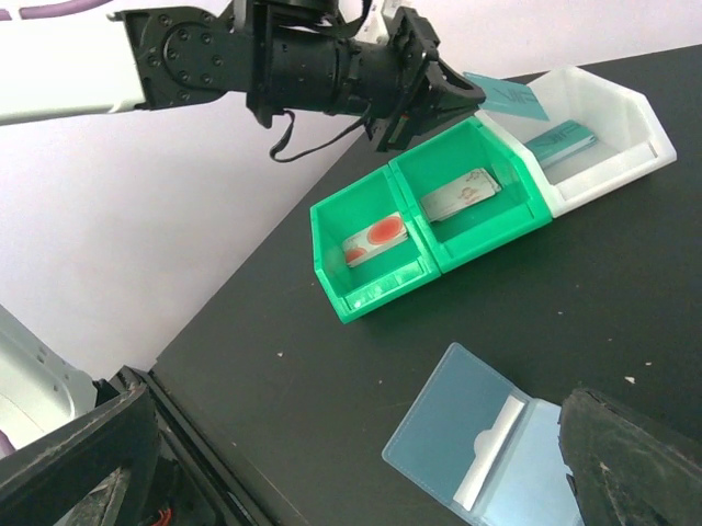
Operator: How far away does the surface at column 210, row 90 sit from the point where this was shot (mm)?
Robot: 281mm
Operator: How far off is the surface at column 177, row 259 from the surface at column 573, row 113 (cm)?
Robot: 63.6cm
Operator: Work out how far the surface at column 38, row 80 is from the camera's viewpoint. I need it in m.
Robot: 0.251m
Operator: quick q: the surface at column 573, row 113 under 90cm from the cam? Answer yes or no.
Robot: Yes
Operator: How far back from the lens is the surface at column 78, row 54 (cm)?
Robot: 25.1cm
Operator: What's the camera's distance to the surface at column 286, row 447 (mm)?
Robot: 427mm
